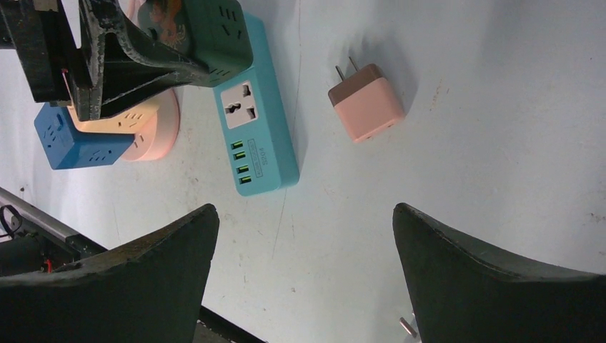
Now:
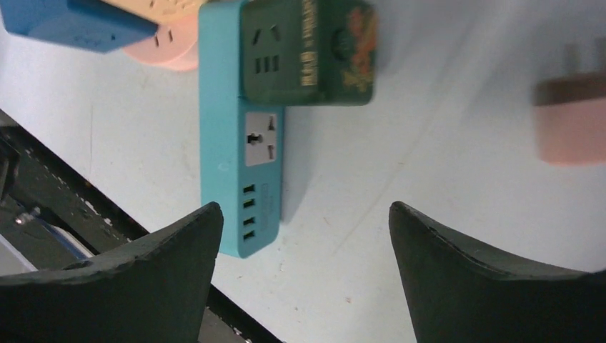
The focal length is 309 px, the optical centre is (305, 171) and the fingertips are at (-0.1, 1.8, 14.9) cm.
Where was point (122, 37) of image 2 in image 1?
[115, 149]
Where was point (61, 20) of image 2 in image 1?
[76, 151]
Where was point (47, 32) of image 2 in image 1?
[72, 161]
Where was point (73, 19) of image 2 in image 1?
[82, 148]
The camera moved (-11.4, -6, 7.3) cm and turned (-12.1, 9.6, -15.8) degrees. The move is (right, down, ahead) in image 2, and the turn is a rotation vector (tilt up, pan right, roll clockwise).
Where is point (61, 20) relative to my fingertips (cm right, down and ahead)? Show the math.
In image 1: (76, 151)
Lens distortion: small
With the camera's turn undone = (76, 151) rotated by (12.1, -9.6, 15.8) degrees = (-8, -11)
Shift in x = -8 - 61 = -69 px
Pixels from centre = -8 - 305 = -313 px
Depth = (focal length * move right - pixels from centre * move ahead) / shift = (309 * (-11.4) - (-313) * 7.3) / (-69) = (-3522.6 - (-2284.9)) / (-69) = -1237.7 / (-69) = 17.9 cm
Right of the camera ~ -14.3 cm
Down from the camera ~ -8.9 cm
Offset = (right, down, depth) - fingertips = (-14.3, -8.9, 17.9) - (-0.1, 1.8, 14.9) = (-14.2, -10.7, 3.0) cm
Between the fingers? no
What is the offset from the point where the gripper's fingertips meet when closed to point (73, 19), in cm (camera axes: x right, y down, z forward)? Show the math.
In image 1: (82, 148)
Lens distortion: small
With the camera's turn undone = (82, 148) rotated by (12.1, -9.6, 15.8) degrees = (1, -12)
Shift in x = 1 - 73 = -72 px
Pixels from centre = 1 - 305 = -304 px
Depth = (focal length * move right - pixels from centre * move ahead) / shift = (309 * (-11.4) - (-304) * 7.3) / (-72) = (-3522.6 - (-2219.2)) / (-72) = -1303.4 / (-72) = 18.1 cm
Right of the camera ~ -13.8 cm
Down from the camera ~ -9.1 cm
Offset = (right, down, depth) - fingertips = (-13.8, -9.1, 18.1) - (-0.1, 1.8, 14.9) = (-13.7, -10.9, 3.2) cm
Between the fingers? no
